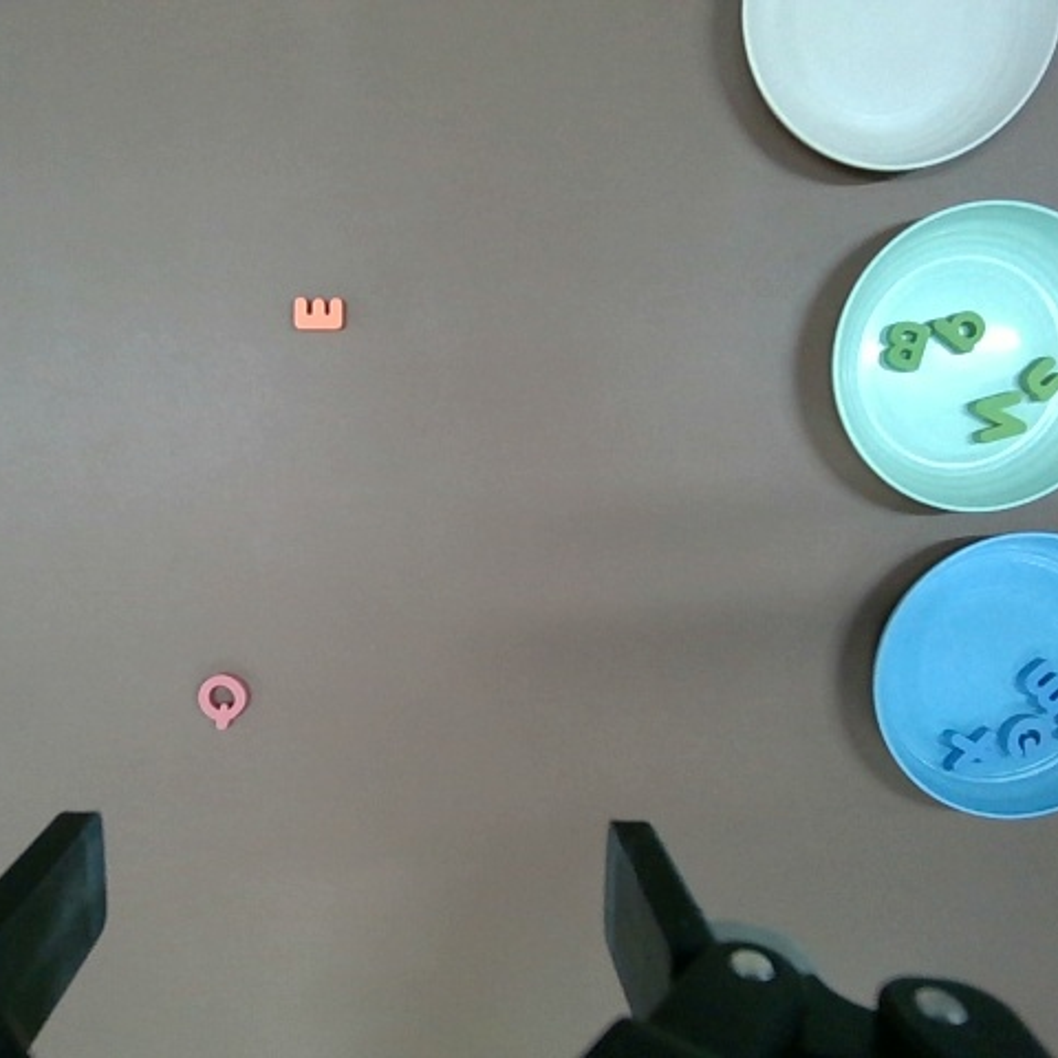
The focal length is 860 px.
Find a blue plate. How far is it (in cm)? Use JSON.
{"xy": [966, 629], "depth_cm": 58.4}
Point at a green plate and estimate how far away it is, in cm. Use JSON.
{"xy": [1043, 276], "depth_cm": 55.1}
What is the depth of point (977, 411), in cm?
56.4
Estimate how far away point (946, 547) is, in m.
0.58
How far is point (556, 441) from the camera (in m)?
0.58
